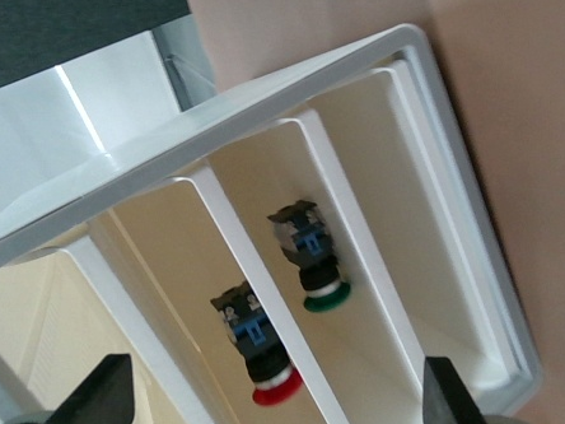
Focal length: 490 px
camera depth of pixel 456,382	0.131 metres
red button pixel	257,345
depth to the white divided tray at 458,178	0.307 metres
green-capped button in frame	yes
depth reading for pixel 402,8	0.300 metres
